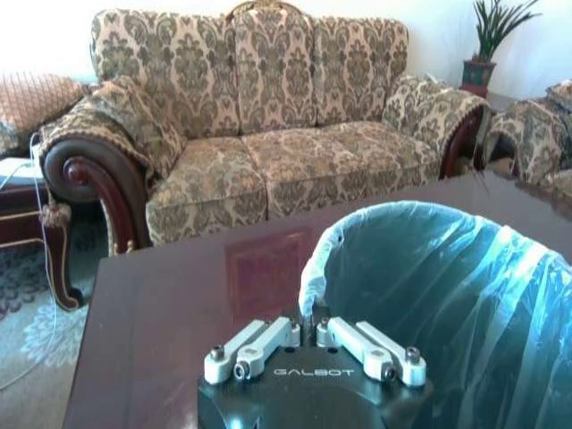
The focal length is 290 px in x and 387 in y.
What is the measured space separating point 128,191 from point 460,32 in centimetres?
286.2

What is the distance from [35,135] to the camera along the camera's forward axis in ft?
3.853

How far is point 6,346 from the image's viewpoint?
4.052ft

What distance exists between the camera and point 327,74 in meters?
1.914

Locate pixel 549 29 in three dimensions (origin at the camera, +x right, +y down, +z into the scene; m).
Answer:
(2.394, -1.299, 2.678)

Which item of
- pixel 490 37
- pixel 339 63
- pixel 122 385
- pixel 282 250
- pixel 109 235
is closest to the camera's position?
pixel 122 385

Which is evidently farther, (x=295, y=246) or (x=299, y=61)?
(x=299, y=61)

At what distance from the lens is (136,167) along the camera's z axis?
1.207 meters

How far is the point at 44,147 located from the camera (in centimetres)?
105.8

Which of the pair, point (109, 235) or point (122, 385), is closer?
point (122, 385)

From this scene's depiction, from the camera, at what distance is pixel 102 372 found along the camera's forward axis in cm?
56.2

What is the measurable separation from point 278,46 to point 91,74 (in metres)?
1.119

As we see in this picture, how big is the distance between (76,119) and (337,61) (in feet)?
4.833

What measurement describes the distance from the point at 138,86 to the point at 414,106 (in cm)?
164.1

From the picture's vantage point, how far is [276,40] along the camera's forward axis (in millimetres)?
1776

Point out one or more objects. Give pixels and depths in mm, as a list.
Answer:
- bin [447, 296]: 292 mm

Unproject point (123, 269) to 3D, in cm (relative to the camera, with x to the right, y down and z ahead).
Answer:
(-46.6, 11.1, 80.8)

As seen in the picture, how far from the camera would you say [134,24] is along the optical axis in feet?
4.916
